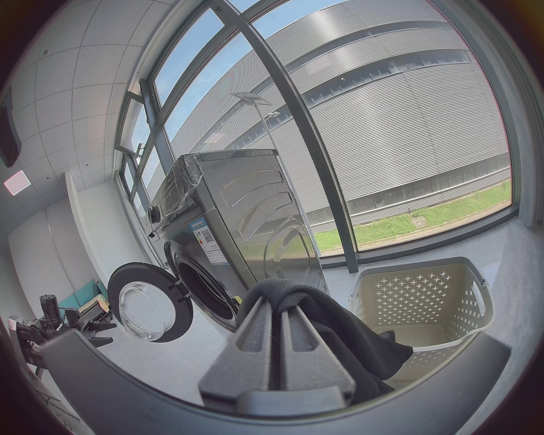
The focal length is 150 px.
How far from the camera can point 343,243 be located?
82.2 cm

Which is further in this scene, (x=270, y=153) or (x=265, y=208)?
(x=270, y=153)

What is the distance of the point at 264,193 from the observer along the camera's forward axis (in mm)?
428

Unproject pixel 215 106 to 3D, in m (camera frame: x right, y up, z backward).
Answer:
(-0.480, 0.930, -1.002)

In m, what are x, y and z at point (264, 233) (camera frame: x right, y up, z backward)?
(-0.021, -0.043, -0.381)

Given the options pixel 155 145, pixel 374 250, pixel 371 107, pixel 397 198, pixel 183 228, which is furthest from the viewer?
pixel 155 145

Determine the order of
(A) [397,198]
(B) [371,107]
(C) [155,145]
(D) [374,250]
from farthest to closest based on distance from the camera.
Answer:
(C) [155,145]
(D) [374,250]
(A) [397,198]
(B) [371,107]

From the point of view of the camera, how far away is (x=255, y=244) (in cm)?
34.4

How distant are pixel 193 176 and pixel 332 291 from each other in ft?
3.050

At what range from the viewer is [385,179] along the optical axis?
716mm

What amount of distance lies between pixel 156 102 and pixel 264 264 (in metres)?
2.375

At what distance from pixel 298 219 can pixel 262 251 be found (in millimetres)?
257

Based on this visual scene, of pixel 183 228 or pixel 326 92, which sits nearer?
pixel 183 228

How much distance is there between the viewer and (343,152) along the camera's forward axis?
77.1cm

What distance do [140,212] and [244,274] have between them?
161.29 inches

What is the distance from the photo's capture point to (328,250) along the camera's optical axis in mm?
1039

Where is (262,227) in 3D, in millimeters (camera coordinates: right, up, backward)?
(-26, -28, -379)

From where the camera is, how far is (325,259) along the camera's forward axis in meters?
1.075

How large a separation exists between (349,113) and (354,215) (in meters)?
0.626

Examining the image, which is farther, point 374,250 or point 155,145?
point 155,145

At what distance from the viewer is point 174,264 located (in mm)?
542

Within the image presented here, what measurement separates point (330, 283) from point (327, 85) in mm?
1229

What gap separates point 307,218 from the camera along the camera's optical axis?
1.017m
